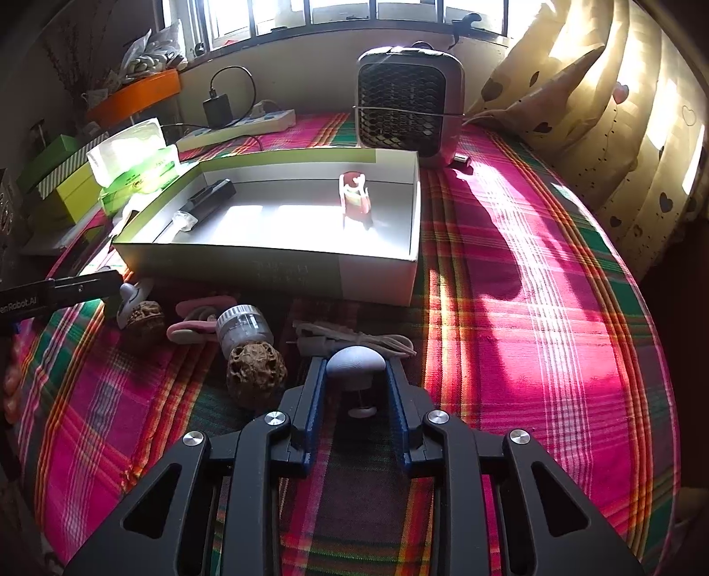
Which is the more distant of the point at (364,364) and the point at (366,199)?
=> point at (366,199)
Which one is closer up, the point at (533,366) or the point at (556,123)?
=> point at (533,366)
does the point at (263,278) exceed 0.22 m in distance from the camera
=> no
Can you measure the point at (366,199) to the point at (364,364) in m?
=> 0.136
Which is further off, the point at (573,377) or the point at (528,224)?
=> point at (528,224)
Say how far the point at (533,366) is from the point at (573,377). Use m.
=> 0.030
